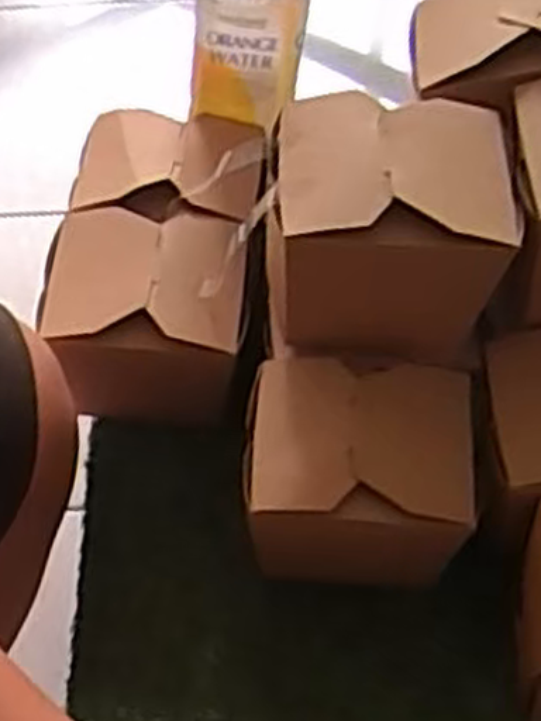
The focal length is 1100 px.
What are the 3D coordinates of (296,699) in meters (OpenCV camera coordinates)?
(0.012, 0.158, 0.503)

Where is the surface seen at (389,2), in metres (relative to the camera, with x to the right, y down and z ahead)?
(0.158, -0.484, 1.553)

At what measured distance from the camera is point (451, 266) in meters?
0.47

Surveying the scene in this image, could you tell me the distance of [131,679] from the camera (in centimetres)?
50.4

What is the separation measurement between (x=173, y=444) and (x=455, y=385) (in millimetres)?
164

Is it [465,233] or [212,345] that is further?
[212,345]

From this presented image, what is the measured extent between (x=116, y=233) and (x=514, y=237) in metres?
0.21

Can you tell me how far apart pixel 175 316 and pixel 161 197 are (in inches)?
2.80

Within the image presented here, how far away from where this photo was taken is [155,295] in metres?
0.54

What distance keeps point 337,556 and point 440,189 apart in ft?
0.57

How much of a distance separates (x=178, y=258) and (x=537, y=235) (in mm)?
178

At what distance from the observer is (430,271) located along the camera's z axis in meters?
0.47

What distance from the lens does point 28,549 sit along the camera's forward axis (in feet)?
1.77

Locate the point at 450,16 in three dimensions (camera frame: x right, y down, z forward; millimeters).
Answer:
(84, -163, 548)

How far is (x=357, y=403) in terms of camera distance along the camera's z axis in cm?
50.9

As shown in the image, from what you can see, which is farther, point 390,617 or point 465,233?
point 390,617

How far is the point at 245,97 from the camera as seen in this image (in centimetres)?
61.6

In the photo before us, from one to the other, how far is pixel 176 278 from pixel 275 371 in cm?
7.4

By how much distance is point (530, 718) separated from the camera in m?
0.48

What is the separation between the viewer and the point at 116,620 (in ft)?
1.70
